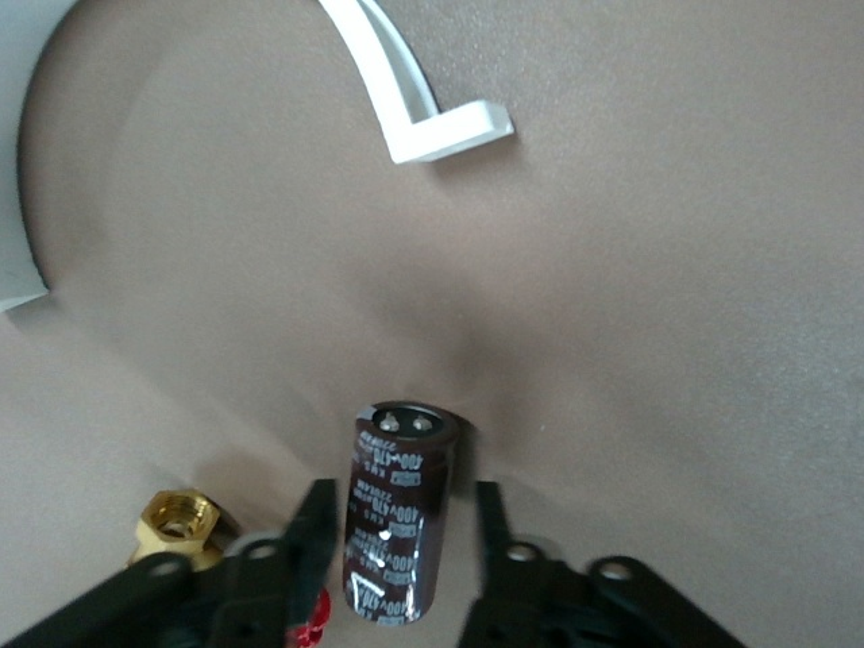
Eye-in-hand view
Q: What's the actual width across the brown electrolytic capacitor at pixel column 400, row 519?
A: 2.9cm or so.
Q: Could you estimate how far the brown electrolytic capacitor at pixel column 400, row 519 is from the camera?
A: About 14.6cm.
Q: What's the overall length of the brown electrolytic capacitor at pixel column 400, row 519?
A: It's 6.6cm long.
